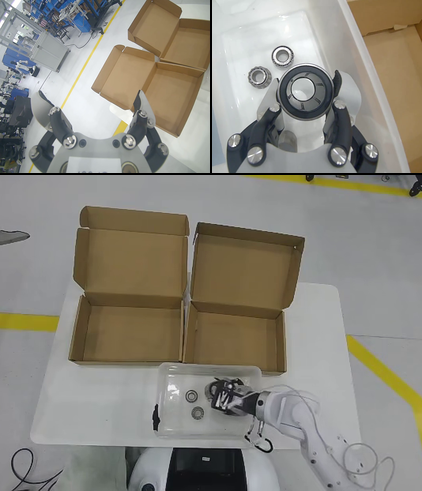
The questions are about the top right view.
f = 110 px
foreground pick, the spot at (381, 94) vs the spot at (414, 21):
The spot at (381, 94)
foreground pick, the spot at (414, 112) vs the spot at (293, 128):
The spot at (293, 128)
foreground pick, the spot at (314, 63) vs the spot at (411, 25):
The spot at (314, 63)
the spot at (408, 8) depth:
0.185 meters
